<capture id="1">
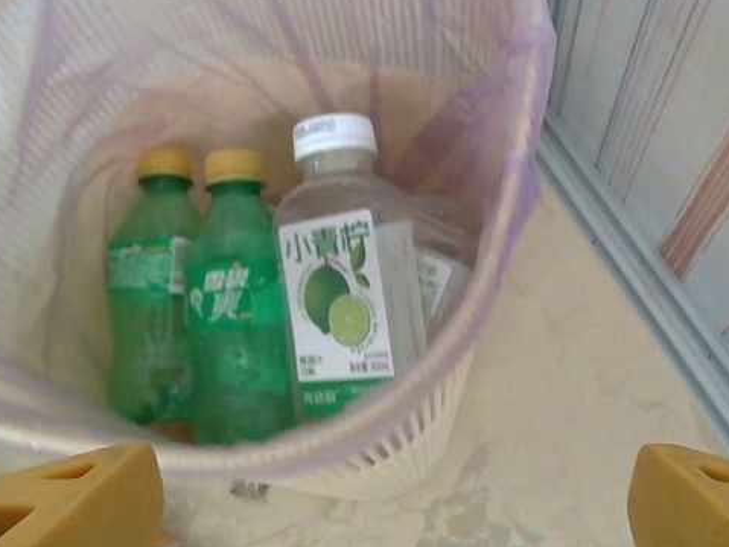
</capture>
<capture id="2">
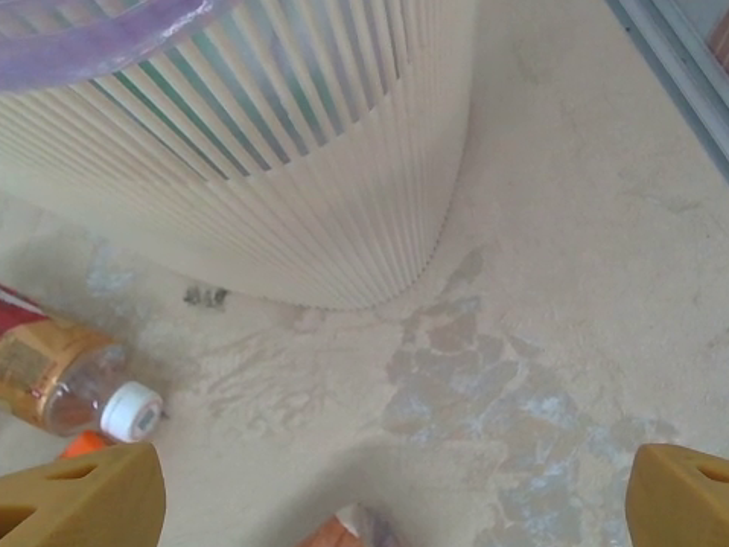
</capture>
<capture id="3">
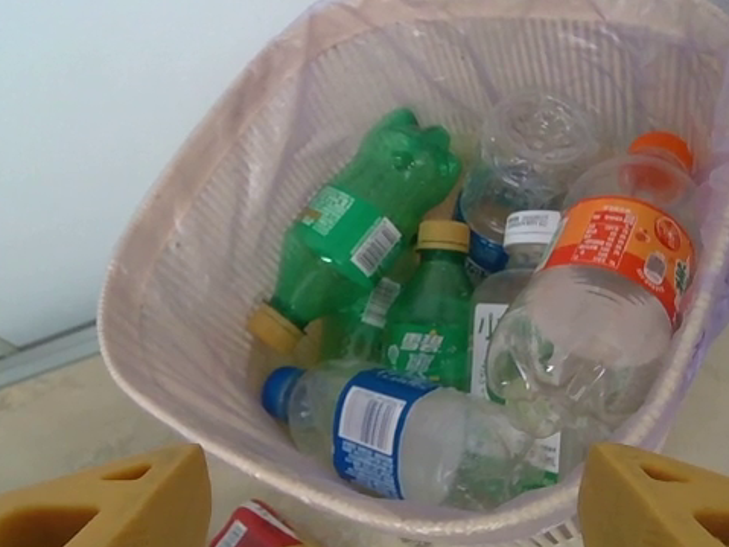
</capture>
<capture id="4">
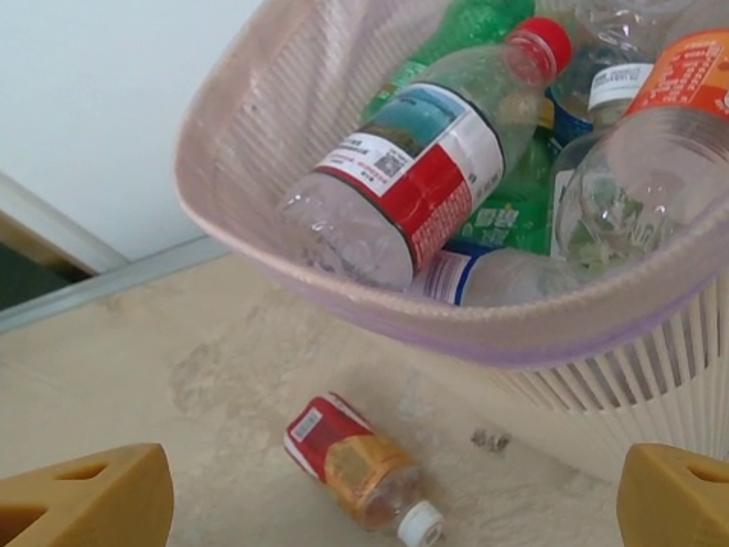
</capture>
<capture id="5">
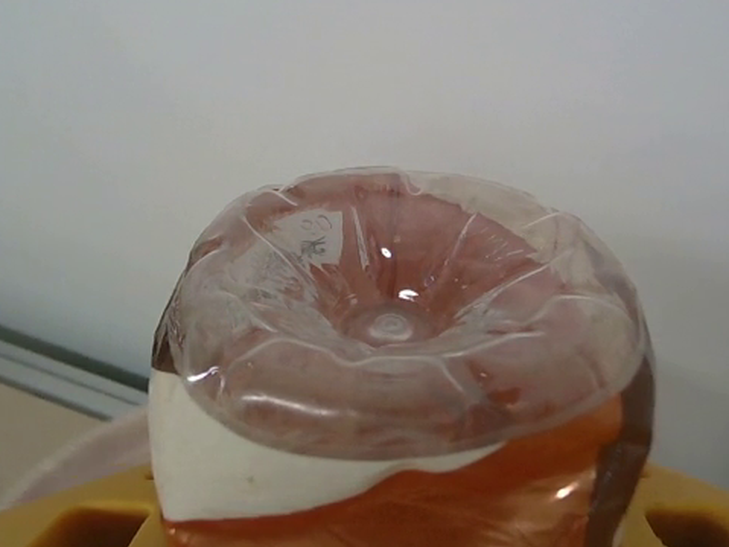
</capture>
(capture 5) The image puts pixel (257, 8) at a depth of 420 mm.
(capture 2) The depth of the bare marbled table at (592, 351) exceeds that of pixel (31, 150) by 172 mm.
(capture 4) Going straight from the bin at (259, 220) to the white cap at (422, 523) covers 238 mm.
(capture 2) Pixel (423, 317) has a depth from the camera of 351 mm.
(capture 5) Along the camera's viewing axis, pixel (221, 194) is 528 mm out.
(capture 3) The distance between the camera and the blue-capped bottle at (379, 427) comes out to 272 mm.
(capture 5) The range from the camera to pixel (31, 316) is 744 mm.
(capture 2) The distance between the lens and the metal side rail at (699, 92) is 399 mm.
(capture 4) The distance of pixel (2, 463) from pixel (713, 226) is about 794 mm.
